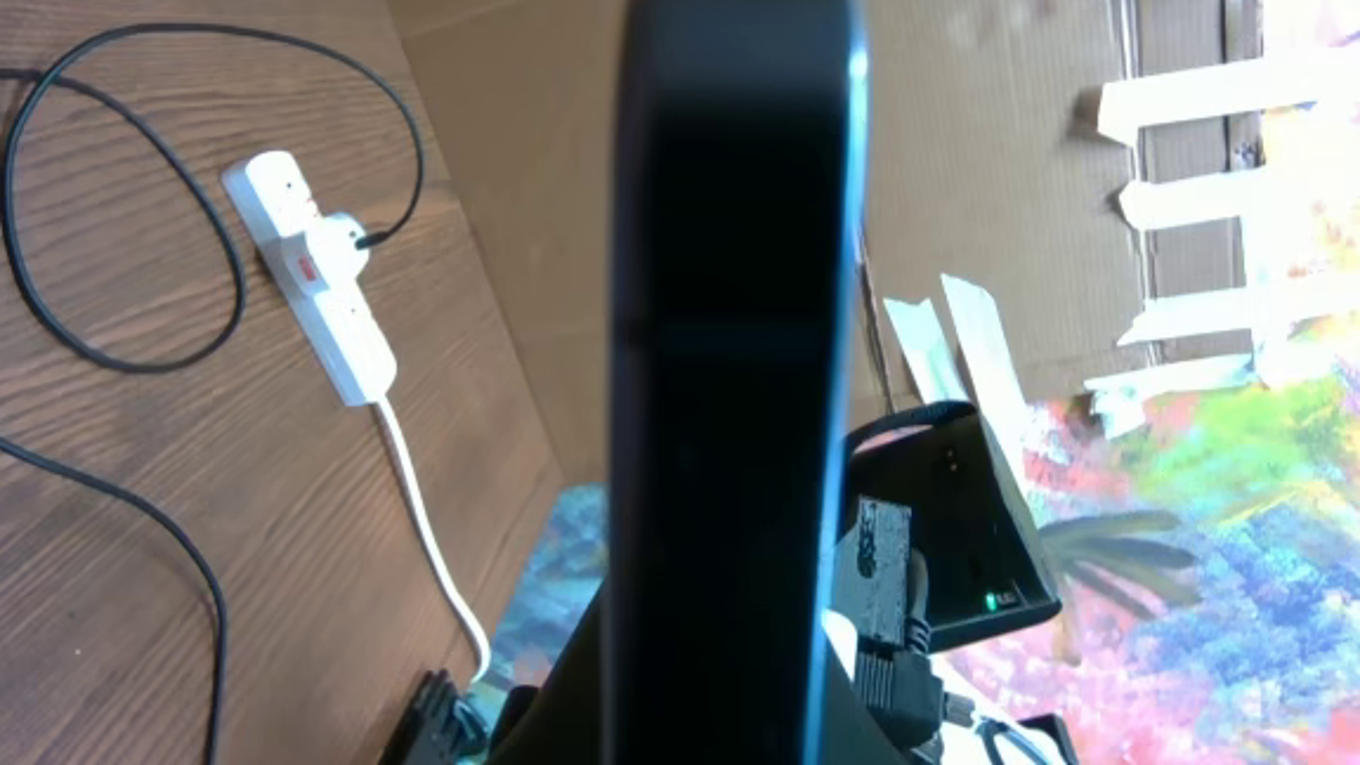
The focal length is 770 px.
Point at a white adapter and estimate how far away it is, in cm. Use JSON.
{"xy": [305, 242], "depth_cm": 54.7}
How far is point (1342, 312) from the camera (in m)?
0.856
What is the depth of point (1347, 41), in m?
0.752
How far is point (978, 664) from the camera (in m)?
1.104
